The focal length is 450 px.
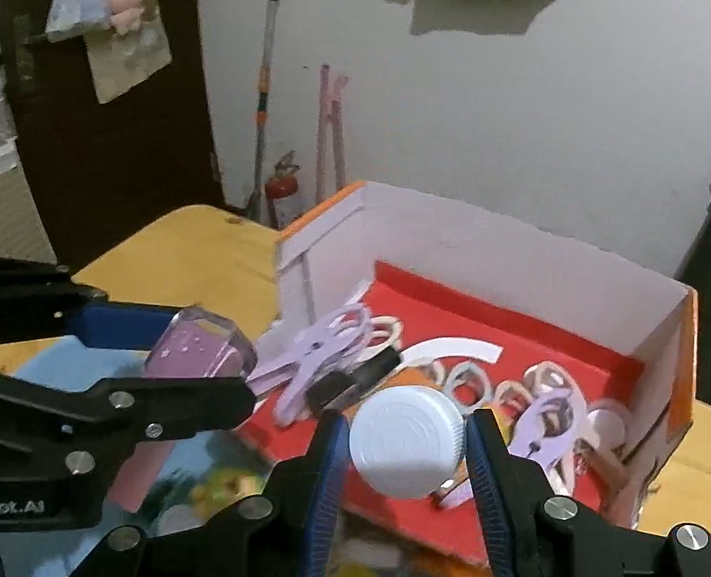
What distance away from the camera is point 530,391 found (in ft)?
1.02

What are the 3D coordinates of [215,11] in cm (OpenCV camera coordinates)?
(-55.4, -104.4, 138.9)

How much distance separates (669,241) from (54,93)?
6.219 feet

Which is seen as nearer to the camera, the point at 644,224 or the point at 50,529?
the point at 50,529

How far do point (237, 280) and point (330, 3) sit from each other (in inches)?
44.04

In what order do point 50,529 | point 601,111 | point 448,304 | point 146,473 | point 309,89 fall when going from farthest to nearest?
point 309,89
point 601,111
point 448,304
point 146,473
point 50,529

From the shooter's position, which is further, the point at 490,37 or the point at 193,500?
the point at 490,37

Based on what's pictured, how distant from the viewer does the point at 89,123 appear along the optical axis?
4.100 ft

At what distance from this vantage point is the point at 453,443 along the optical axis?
10.7cm

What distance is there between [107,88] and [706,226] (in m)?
1.88

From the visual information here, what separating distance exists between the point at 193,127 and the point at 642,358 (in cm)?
178.9

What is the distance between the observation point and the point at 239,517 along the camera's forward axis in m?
0.07

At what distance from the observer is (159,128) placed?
1.52 m

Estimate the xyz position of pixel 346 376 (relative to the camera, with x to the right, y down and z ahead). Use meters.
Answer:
(-0.006, 0.060, 0.299)

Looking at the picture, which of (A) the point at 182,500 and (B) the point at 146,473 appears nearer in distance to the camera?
(B) the point at 146,473

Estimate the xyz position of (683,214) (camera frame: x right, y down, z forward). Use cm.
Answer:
(86.0, -21.0, 93.5)

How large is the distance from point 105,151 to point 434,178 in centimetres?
114.1

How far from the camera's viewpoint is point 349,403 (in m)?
0.29

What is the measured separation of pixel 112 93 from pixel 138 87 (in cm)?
11.5

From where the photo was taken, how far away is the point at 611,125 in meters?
0.94

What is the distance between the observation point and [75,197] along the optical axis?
1.30 metres

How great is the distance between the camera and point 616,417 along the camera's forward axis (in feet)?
0.94

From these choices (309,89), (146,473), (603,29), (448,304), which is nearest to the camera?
(146,473)
